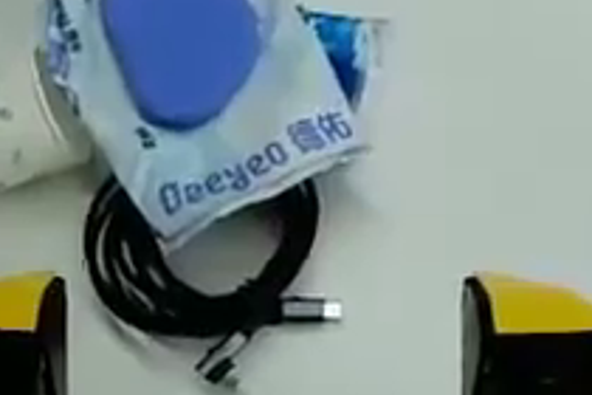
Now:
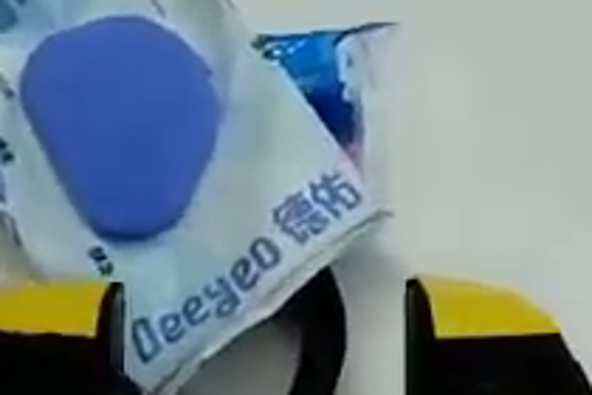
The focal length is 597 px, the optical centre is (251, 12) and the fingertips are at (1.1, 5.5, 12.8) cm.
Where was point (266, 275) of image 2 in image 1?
[274, 168]
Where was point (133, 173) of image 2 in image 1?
[182, 79]
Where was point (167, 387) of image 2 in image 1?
[182, 236]
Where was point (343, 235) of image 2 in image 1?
[334, 154]
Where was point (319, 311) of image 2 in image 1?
[298, 214]
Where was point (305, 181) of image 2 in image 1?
[314, 113]
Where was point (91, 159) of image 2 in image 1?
[149, 62]
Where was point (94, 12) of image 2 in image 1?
out of view
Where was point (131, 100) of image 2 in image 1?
[191, 25]
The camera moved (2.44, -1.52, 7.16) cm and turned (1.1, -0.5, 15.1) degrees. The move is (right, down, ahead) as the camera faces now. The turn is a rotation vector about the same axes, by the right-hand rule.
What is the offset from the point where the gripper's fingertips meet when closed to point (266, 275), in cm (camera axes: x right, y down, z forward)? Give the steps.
Same point in image 1: (274, 168)
Lens distortion: too large to triangulate
Depth ≈ 16.8 cm
Right of the camera ≈ 0.5 cm
Down from the camera ≈ 8.0 cm
From the fingertips = (right, down, depth) - fingertips = (0.5, 8.0, 16.8) - (1.1, 5.5, 12.8) = (-0.6, 2.5, 4.0) cm
Between the fingers? no
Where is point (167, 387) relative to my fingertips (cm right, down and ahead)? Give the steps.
Same point in image 1: (182, 236)
Lens distortion: too large to triangulate
Depth ≈ 15.0 cm
Right of the camera ≈ -2.5 cm
Down from the camera ≈ 11.1 cm
From the fingertips = (right, down, depth) - fingertips = (-2.5, 11.1, 15.0) - (1.1, 5.5, 12.8) = (-3.6, 5.6, 2.2) cm
Between the fingers? no
